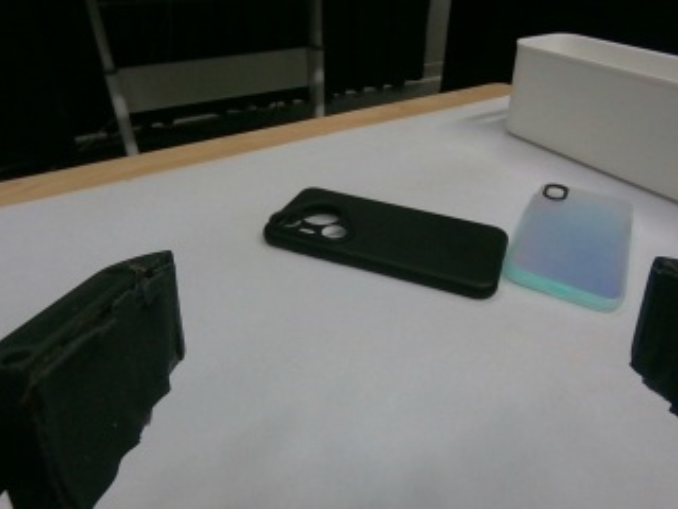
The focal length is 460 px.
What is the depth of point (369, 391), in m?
0.23
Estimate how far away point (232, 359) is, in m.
0.24
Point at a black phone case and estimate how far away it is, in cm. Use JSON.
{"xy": [388, 238], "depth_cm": 31.9}
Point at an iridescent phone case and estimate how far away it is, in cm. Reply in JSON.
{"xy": [571, 242], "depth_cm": 33.4}
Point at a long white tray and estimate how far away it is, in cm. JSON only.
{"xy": [659, 117], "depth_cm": 37.8}
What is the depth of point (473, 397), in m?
0.23
